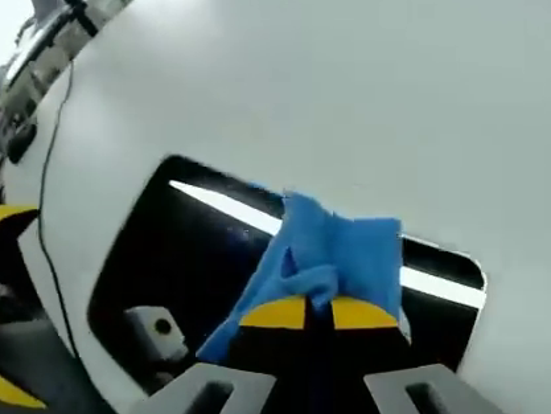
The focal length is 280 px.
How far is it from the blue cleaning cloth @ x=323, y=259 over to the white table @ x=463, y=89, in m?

around 0.164 meters

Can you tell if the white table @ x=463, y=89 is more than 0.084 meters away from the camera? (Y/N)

Y

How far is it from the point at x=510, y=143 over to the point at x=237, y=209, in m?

around 0.186 meters

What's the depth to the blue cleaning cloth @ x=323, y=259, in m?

around 0.115 meters

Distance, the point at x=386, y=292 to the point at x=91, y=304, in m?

around 0.210 meters

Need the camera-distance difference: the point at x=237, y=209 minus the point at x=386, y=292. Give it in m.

around 0.061 meters

